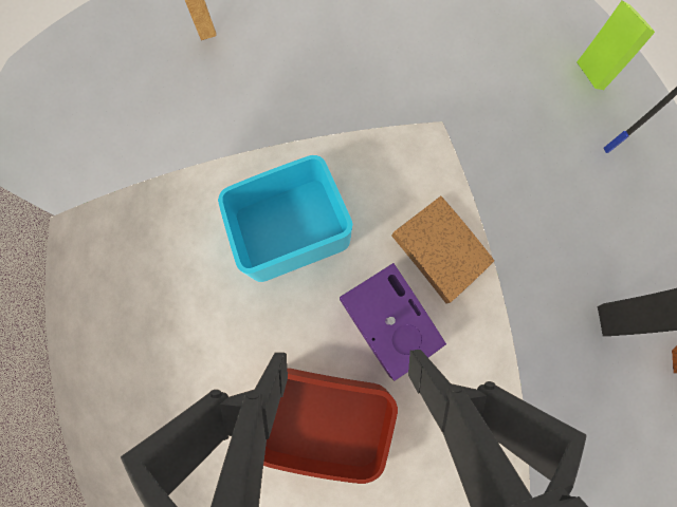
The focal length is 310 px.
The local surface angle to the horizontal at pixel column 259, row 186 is 90 deg.
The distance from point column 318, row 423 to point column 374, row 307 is 20 cm.
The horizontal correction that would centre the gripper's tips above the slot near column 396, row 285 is 12 cm.
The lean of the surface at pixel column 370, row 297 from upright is 90 deg.
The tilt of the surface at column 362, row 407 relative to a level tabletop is 0 deg.
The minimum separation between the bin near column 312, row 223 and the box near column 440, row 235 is 7 cm.
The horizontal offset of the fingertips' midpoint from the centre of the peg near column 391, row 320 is 8 cm.
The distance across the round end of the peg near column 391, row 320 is 1 cm.
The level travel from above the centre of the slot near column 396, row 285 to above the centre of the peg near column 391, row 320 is 5 cm.
